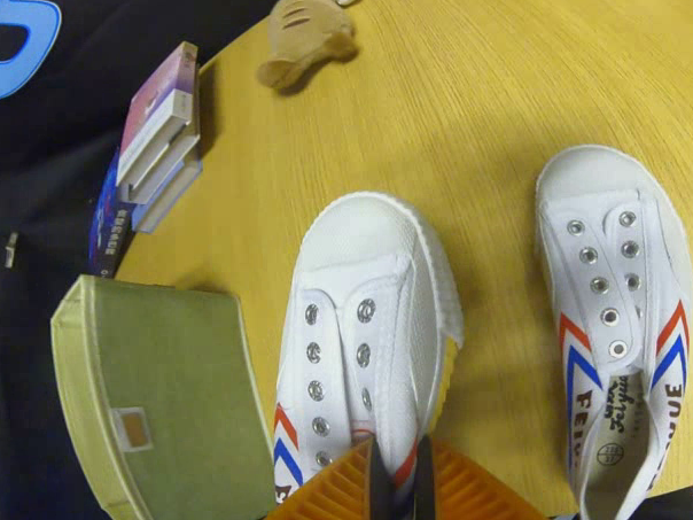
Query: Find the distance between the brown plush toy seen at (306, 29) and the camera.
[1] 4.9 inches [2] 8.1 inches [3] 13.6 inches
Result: 3
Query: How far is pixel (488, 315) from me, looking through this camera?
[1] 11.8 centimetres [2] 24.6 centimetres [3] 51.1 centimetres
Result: 2
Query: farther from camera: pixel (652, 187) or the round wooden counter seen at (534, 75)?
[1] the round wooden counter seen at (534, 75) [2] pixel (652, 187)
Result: 1
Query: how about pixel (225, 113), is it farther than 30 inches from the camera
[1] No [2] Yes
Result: 1
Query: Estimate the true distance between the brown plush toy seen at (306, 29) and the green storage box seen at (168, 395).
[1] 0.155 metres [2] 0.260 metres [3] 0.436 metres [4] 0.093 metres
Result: 3
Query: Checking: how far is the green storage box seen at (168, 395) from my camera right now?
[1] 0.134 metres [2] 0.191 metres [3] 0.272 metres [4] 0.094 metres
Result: 3
